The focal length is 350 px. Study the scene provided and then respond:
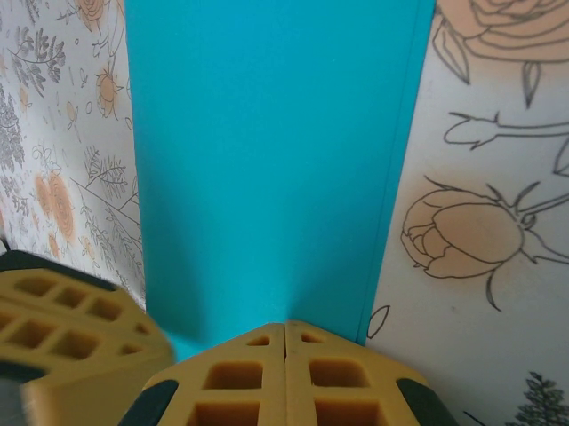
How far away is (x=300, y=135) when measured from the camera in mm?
77

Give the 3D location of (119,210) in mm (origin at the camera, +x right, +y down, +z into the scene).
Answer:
(-75, -1, 158)

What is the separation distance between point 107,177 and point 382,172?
13.8 centimetres

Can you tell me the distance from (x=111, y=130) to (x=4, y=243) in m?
0.42

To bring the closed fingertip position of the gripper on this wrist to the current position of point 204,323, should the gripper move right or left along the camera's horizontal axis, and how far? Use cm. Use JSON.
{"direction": "left", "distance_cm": 2.9}

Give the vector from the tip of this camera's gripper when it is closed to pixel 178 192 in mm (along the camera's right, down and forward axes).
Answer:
(-36, -41, 24)

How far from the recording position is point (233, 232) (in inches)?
3.97

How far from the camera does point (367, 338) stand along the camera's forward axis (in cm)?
7.7

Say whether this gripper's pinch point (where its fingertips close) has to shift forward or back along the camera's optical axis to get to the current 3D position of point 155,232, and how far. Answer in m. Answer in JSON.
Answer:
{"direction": "forward", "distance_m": 0.041}

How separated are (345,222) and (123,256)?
131 millimetres

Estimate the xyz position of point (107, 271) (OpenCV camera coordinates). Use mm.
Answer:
(-96, 32, 189)

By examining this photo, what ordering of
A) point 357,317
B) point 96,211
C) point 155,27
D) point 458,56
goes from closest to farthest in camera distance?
point 458,56
point 357,317
point 155,27
point 96,211

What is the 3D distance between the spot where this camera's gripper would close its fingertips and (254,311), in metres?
0.01

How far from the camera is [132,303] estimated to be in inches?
4.98

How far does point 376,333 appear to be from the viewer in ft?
0.24

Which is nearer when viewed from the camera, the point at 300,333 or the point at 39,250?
the point at 300,333

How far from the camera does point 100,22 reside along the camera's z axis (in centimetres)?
13.1

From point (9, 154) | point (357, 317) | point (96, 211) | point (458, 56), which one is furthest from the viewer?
point (9, 154)

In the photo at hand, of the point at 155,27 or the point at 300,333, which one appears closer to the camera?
the point at 300,333

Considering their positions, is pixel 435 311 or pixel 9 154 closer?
pixel 435 311

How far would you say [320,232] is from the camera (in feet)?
0.26

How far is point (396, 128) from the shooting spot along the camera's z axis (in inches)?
2.45

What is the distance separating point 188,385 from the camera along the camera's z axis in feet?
0.20

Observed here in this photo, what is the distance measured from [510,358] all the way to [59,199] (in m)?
0.25

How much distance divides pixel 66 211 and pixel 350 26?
8.59 inches

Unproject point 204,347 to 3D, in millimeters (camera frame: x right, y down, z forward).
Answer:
(-29, 49, 127)

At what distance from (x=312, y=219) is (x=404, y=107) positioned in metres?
0.03
